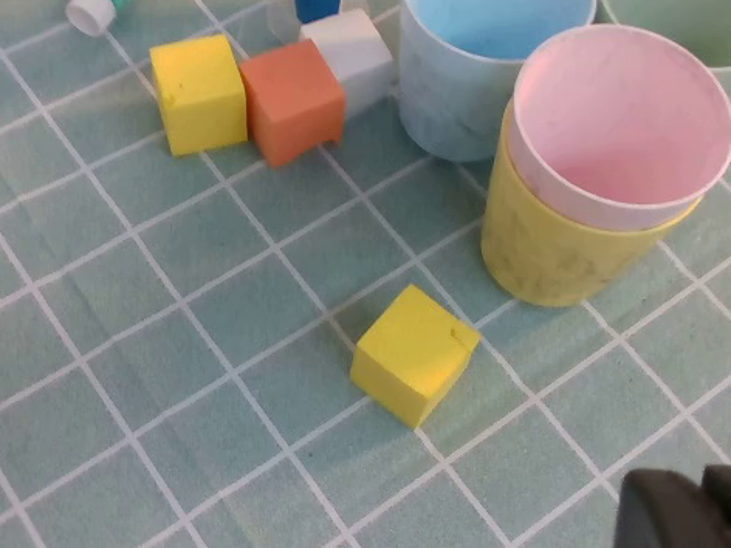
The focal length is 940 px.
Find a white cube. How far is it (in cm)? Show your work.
Pixel: (347, 37)
Edges: (330, 17), (377, 101)
Size in pixels = √((377 - 330)² + (101 - 17)²) = 96 px
Physical size ≈ 4.4 cm
Depth = focal length × physical size / size in pixels = 940 × 4.4 / 96 = 43.1 cm
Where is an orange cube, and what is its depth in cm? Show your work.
Pixel: (295, 96)
Edges: (271, 51), (311, 147)
Size in pixels = √((311 - 271)² + (147 - 51)²) = 104 px
Physical size ≈ 4.5 cm
Depth = focal length × physical size / size in pixels = 940 × 4.5 / 104 = 40.7 cm
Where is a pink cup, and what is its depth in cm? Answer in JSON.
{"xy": [623, 126], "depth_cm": 37.6}
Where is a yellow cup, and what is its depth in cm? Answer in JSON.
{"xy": [550, 259], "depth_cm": 35.9}
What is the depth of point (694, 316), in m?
0.413
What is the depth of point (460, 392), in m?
0.390
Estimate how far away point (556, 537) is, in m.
0.367
